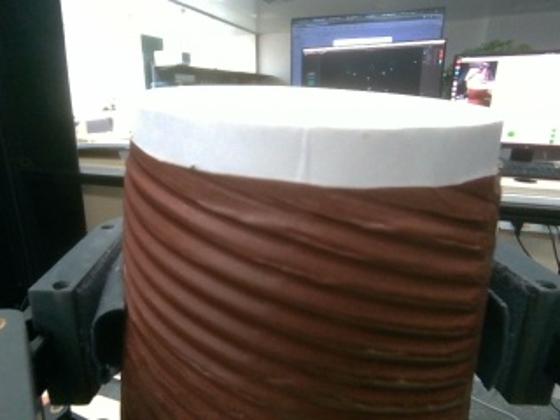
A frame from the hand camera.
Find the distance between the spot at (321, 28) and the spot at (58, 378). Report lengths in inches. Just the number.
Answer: 185.5
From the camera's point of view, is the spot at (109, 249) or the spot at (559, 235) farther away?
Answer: spot at (559, 235)
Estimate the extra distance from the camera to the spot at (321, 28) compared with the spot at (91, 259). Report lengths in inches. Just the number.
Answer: 165.6
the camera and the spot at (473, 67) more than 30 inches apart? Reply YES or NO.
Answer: YES
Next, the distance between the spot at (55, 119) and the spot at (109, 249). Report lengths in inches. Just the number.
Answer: 52.4
